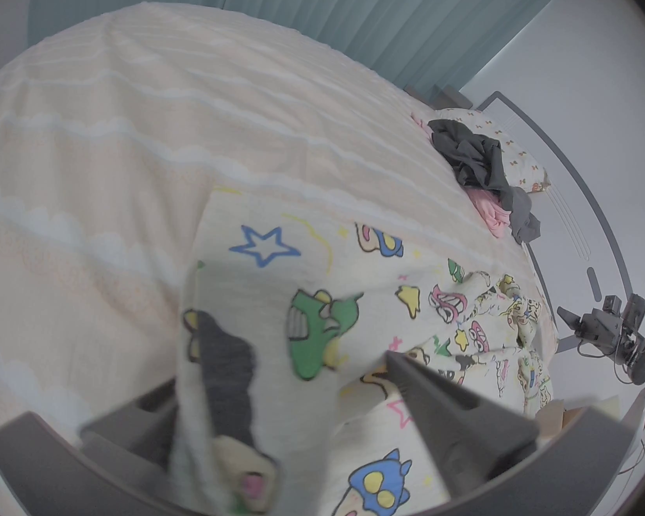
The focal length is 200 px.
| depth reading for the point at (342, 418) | 0.076 m. |
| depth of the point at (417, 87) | 1.180 m. |
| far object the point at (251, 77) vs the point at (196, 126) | The point at (251, 77). |
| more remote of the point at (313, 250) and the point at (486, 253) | The point at (486, 253). |
